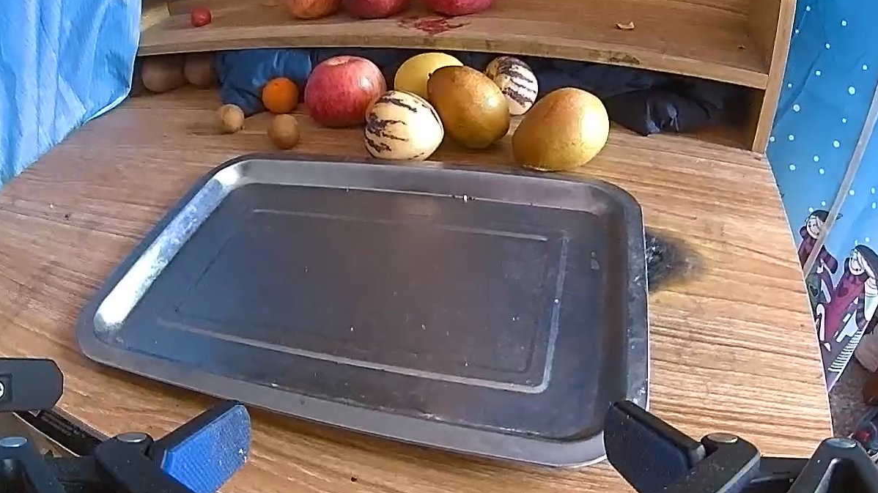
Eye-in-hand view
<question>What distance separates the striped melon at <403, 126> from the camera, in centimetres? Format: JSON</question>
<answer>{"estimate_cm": 36.1}</answer>
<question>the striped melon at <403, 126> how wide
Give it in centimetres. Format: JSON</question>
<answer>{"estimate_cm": 5.4}</answer>
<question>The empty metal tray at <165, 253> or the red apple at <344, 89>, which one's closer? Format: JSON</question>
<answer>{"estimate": "empty metal tray"}</answer>
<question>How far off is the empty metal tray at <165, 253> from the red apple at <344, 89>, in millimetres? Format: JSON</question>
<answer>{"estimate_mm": 192}</answer>
